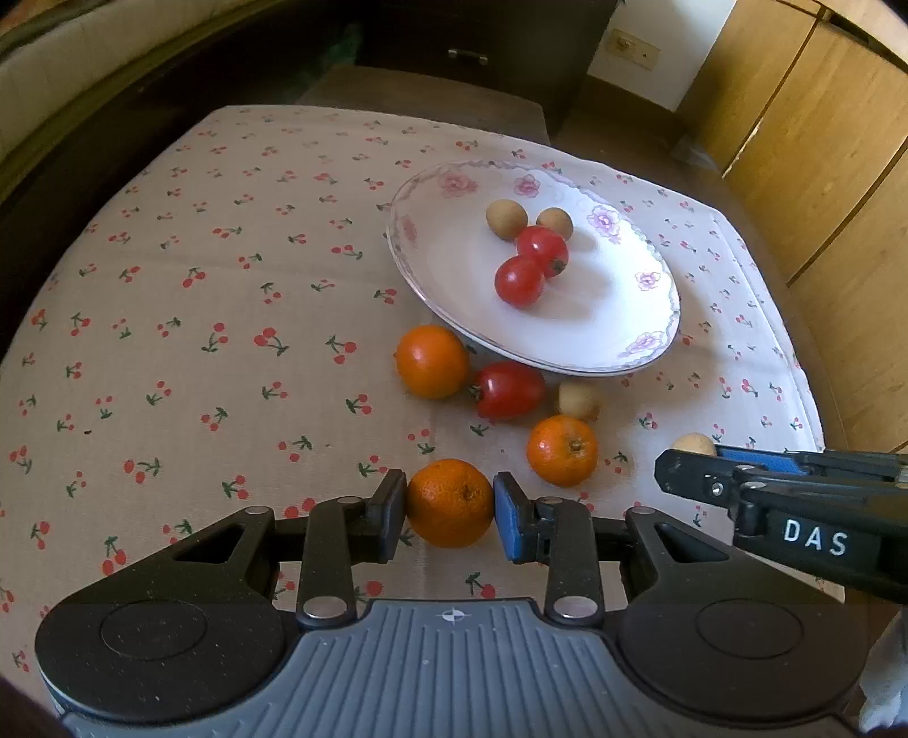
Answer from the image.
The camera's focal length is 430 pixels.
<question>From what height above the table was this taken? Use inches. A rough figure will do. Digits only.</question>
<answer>7</answer>
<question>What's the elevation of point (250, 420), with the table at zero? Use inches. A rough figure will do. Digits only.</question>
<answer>0</answer>
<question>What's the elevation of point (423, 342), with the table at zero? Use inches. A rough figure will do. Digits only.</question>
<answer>1</answer>
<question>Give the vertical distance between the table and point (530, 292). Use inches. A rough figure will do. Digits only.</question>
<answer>1</answer>
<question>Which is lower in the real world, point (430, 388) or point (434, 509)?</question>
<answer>point (430, 388)</answer>
